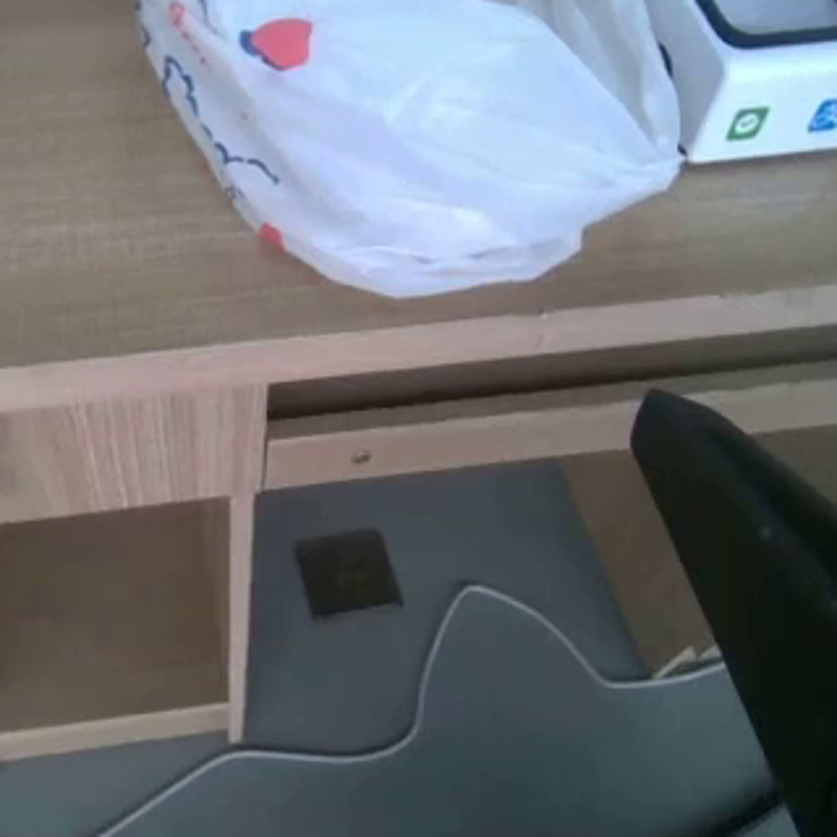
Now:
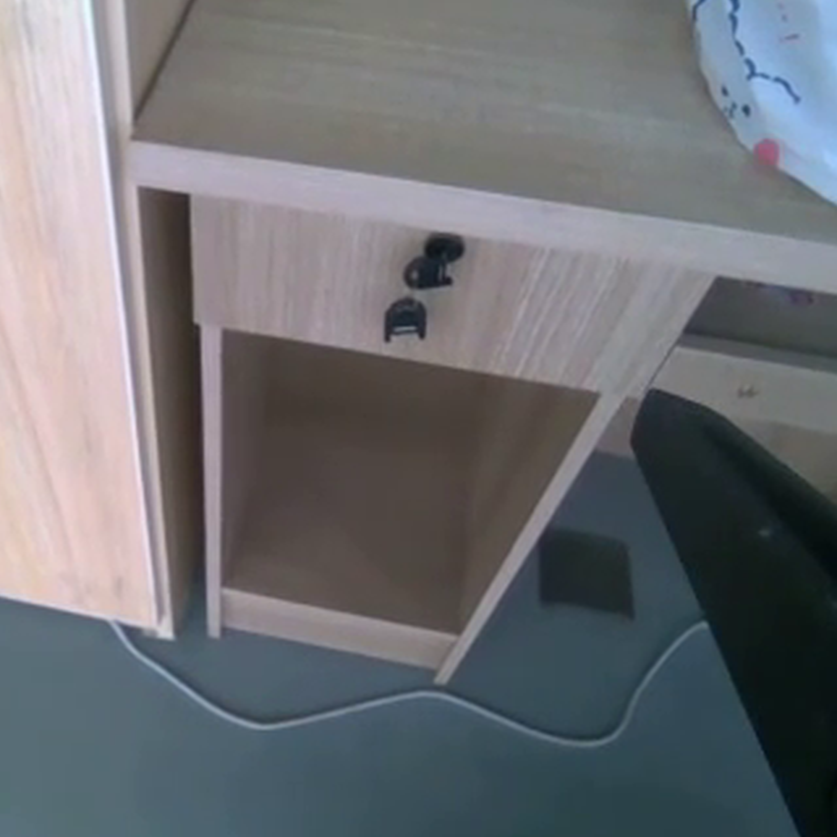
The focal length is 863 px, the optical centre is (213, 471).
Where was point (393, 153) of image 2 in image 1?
out of view
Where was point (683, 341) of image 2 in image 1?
[273, 434]
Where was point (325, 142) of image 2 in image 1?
out of view
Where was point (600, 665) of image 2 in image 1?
[386, 664]
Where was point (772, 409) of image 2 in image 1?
[394, 463]
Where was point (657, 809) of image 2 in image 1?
[470, 793]
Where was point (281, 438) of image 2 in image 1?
[0, 543]
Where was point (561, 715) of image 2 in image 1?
[360, 730]
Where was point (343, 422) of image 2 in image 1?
hidden
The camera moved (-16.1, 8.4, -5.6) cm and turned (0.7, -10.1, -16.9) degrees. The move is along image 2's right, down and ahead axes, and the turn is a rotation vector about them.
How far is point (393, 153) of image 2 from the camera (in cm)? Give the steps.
Match in image 1: out of view, so can't triangulate
Depth ≈ 44.2 cm
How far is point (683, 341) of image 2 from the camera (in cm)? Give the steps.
Match in image 1: (273, 434)
Lens distortion: small
Without the rotation = (273, 434) rotated by (-0.7, 10.1, 16.9) degrees = (434, 486)
Disparity in x = 434 − 683 = -249 px
Pixels from centre = 434 − 213 = 221 px
Depth = (focal length × move right − pixels from centre × move ahead) / disparity = (863 × (-16.1) − 221 × (-5.6)) / (-249) = (-13894.3 − (-1237.6)) / (-249) = -12656.7 / (-249) = 50.8 cm
